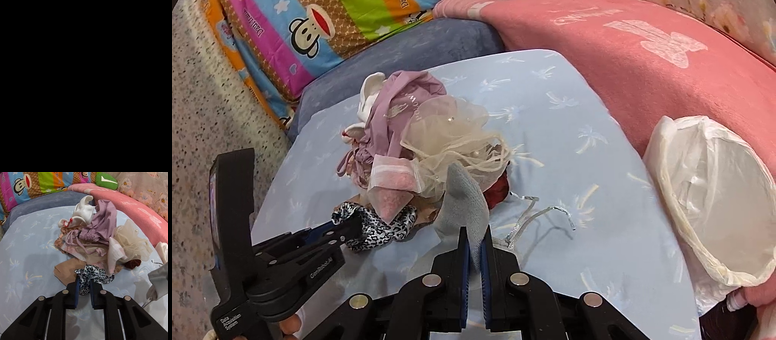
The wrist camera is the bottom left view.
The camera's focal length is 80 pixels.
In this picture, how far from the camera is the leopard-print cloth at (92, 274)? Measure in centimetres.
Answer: That's 11.3 cm.
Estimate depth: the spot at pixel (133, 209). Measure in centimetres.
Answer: Roughly 37.2 cm.
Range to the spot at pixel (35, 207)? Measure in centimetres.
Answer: Looks like 36.9 cm.
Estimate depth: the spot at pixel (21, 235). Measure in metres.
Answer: The camera is 0.218 m from the spot at pixel (21, 235).
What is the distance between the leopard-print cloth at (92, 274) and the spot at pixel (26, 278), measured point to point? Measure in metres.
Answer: That's roughly 0.147 m.
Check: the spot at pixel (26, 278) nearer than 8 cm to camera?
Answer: No.
